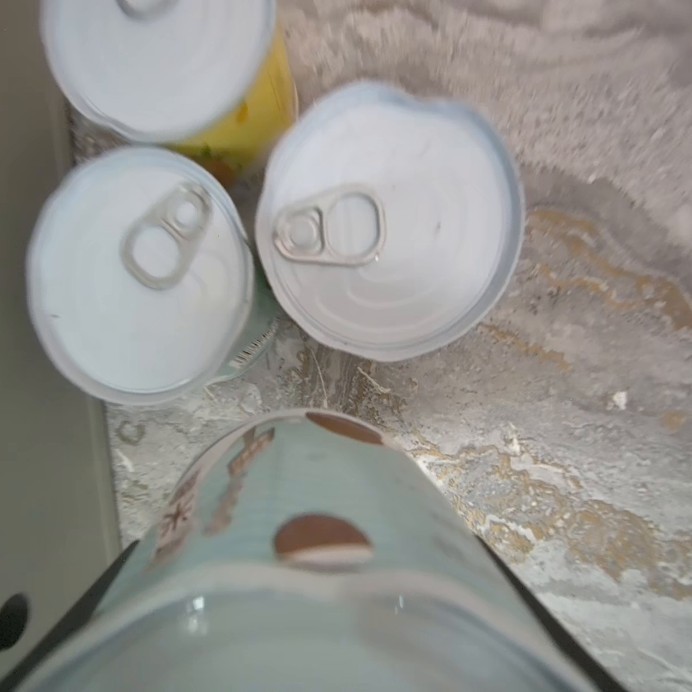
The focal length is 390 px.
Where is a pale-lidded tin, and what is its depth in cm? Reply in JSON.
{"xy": [392, 207], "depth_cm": 11.3}
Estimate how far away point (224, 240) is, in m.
0.118
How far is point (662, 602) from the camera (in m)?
0.161
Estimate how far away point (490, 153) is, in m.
0.108
